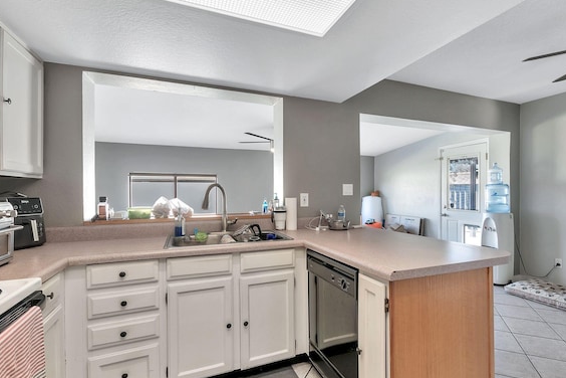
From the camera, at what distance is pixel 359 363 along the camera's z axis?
129 centimetres

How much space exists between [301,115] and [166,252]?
1.62 meters

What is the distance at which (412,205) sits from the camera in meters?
5.36

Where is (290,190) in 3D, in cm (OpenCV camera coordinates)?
(8, 1, 247)

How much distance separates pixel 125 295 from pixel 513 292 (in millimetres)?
3829

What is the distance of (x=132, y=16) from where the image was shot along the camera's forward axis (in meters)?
1.42

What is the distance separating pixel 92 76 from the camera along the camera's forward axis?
208 cm

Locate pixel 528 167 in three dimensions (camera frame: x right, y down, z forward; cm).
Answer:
(318, -28, 337)

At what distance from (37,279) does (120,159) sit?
5.14 meters

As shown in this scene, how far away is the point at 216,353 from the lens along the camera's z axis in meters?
1.67

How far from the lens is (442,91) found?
9.71ft

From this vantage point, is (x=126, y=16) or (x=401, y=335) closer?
(x=401, y=335)

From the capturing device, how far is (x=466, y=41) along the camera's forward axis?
1.98 m

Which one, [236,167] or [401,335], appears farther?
[236,167]

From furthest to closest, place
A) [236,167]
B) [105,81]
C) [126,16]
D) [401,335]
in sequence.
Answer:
1. [236,167]
2. [105,81]
3. [126,16]
4. [401,335]

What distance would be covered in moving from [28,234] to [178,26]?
1473 millimetres

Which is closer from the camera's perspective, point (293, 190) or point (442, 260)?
point (442, 260)

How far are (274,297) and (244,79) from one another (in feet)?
5.28

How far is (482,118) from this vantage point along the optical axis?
3177 mm

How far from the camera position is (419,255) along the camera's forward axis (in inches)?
51.5

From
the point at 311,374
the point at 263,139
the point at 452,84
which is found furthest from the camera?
the point at 263,139

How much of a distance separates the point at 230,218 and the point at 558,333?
9.62 ft

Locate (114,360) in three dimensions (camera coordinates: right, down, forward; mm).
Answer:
(-896, 920, 1518)
